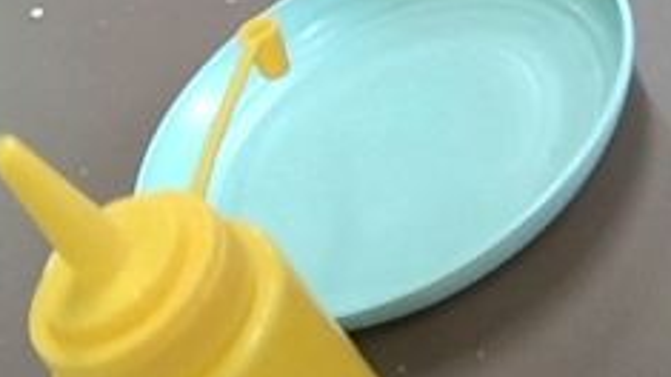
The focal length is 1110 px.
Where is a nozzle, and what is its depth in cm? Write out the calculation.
Position in the image: (75, 227)
Opposite edges: (8, 136), (112, 275)
Size in the image = √((112 − 8)² + (275 − 136)²) = 174 px
True size ≈ 2.7 cm
Distance from the camera = focal length × true size ÷ size in the image = 1110 × 2.7 ÷ 174 = 17.2 cm
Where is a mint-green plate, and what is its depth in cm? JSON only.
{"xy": [444, 107], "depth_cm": 41.9}
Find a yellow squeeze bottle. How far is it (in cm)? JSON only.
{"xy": [184, 341], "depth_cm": 17.3}
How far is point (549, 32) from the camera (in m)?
0.413
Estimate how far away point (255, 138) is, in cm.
46.0
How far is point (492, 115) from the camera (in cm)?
40.2
